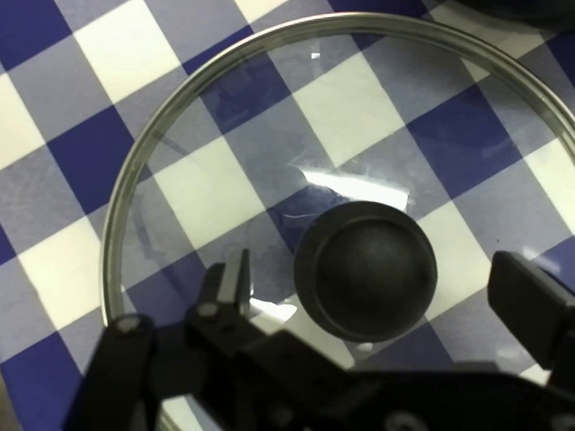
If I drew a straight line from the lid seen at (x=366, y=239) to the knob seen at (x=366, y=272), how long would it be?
12 millimeters.
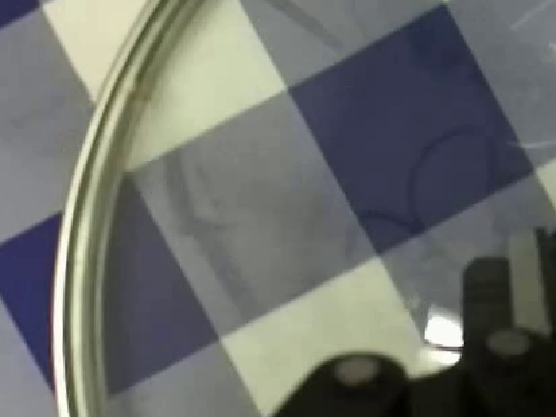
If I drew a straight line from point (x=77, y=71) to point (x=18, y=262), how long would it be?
45 millimeters.
